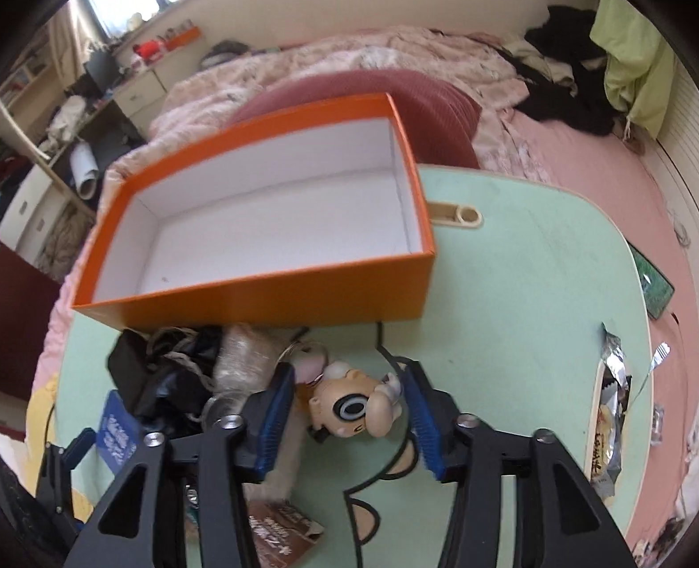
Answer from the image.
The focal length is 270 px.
Q1. distance the surface at (375, 405) and the surface at (265, 428)
Roughly is fine.
A1. around 51mm

Q2. How far do you reckon the surface at (424, 503) is from the surface at (508, 411)? Roughly is fine.
A2. around 67mm

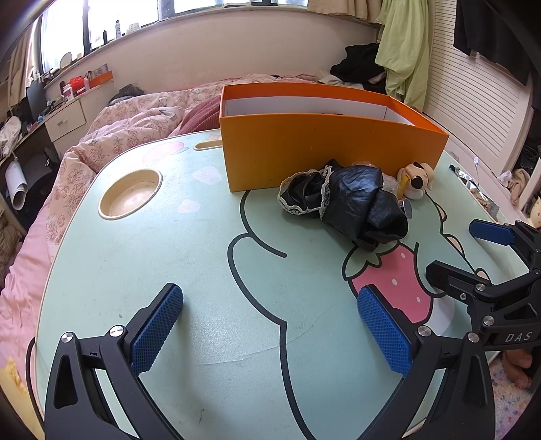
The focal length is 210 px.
Q3. distance the surface at (385, 206) and the surface at (264, 217)
Roughly is fine.
A3. around 87mm

Q4. How far do you reckon the surface at (406, 127) is from the surface at (363, 335)? Roughly is fine.
A4. around 170mm

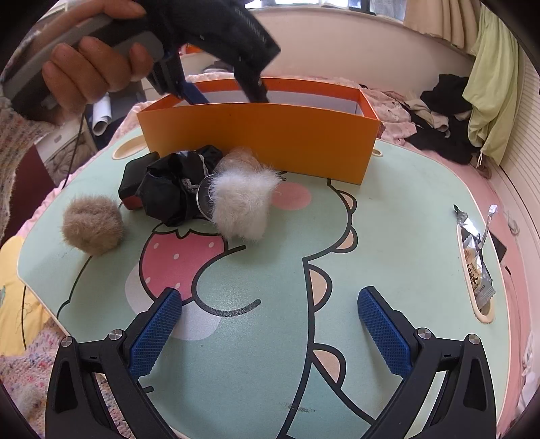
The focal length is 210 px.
Q5. distance the surface at (255, 137) and the surface at (280, 262)
Roughly is fine.
A5. around 111mm

Q6. How far do you reckon the surface at (154, 163) is from the surface at (404, 138)? Roughly is fine.
A6. around 848mm

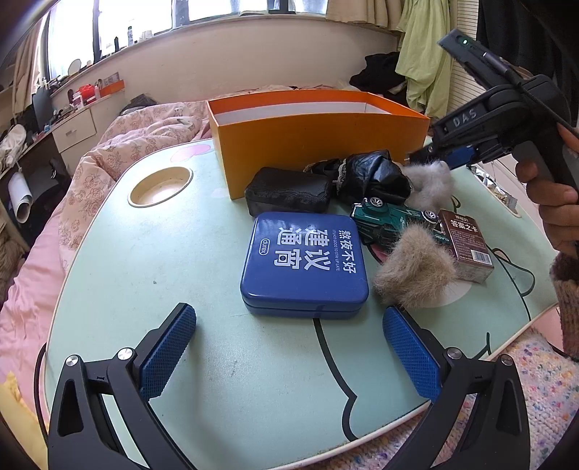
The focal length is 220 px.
Q7. distance the surface at (166, 93) and the surface at (134, 158)
Roughly is fine.
A7. around 1040mm

Q8. How far do you reckon the surface at (336, 270) is from the surface at (454, 251)? Roughly is fine.
A8. around 89mm

